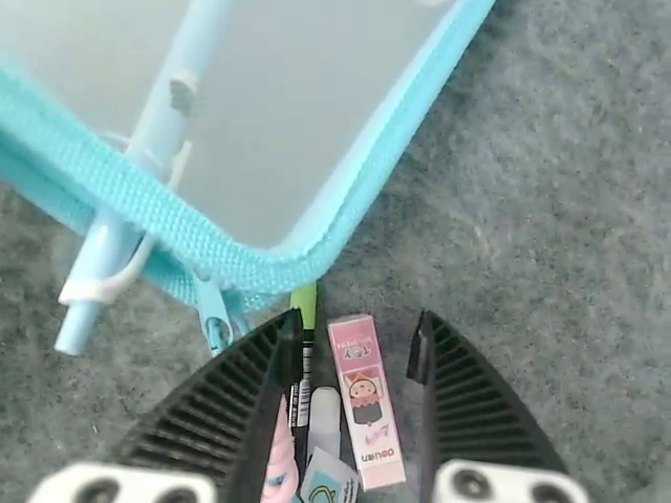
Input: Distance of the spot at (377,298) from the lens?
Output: 18.5 cm.
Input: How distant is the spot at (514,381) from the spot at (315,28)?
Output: 16.2 cm.
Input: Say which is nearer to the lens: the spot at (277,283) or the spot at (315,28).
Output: The spot at (277,283).
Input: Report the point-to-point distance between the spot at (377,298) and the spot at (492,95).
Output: 9.6 cm.
